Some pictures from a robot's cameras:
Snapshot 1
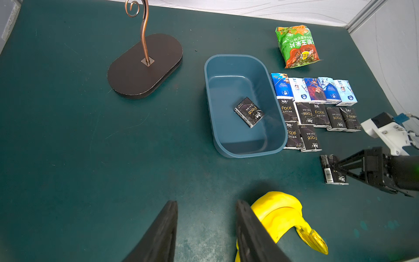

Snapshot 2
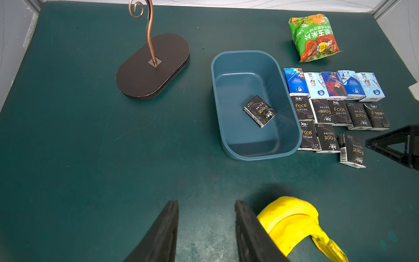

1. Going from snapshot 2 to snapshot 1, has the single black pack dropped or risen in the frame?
risen
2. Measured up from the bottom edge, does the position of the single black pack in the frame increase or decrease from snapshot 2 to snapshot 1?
increase
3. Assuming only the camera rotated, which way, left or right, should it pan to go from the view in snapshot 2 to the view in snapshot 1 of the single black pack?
right
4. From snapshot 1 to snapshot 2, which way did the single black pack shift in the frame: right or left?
right
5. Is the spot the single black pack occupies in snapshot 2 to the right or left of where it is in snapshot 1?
right
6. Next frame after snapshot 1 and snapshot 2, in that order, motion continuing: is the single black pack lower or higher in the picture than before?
lower
